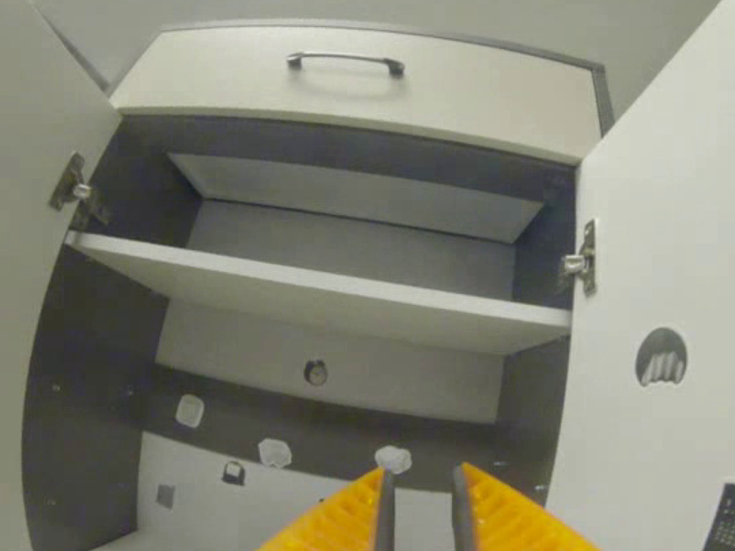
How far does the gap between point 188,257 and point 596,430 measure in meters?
0.346

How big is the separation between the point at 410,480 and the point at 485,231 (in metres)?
0.394

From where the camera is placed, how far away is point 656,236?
211mm

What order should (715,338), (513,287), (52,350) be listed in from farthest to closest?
(513,287) → (52,350) → (715,338)

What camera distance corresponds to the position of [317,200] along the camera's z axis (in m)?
0.586

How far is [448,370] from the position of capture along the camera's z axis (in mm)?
553

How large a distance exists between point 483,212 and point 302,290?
10.88 inches

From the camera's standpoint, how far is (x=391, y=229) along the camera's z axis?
62.3 cm

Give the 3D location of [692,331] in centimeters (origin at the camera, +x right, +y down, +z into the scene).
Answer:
(15.3, 2.9, 16.4)

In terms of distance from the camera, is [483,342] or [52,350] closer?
[52,350]

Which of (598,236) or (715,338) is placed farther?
(598,236)

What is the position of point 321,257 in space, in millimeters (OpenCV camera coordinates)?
(-65, -28, 612)

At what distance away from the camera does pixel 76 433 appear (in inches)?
15.19

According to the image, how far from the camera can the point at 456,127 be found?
35.3 centimetres

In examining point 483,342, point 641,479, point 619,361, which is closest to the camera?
point 641,479

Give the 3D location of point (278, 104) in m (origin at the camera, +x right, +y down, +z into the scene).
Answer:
(-0.084, -0.176, 0.365)

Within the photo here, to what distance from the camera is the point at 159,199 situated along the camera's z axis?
51.5cm

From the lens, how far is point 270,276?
345 mm

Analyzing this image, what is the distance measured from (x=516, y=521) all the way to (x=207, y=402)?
52.9cm

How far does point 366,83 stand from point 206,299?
34.6 centimetres

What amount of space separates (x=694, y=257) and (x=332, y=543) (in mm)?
208

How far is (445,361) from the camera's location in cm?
55.7

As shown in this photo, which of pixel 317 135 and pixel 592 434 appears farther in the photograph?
pixel 317 135
